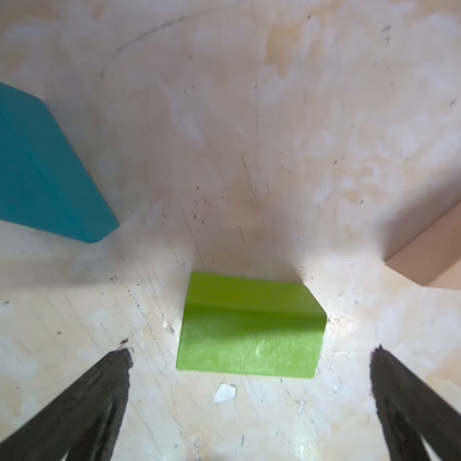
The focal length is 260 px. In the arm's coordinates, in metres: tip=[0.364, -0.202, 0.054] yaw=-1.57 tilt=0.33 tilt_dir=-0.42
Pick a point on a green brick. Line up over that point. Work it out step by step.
Green brick: at (253, 327)
Where the gripper would land: (239, 342)
Error right in the image ≈ 0.006 m
Error up in the image ≈ 0.007 m
Image right, in the arm's axes = (cos(yaw), sin(yaw)) = (cos(-1.57), sin(-1.57)) = (0.001, -1.000)
Image up, in the arm's axes = (-sin(yaw), cos(yaw)) = (1.000, 0.001)
Move = error right · image right + error up · image up = 0.006 · (0.001, -1.000) + 0.007 · (1.000, 0.001) = (0.007, -0.006) m
New position = tip + move = (0.364, -0.202) + (0.007, -0.006) = (0.371, -0.208) m
Distance to move = √(0.007² + (-0.006)²) = 0.009 m
Lined up before moving (within 0.02 m)? 0.009 < 0.02, so yes
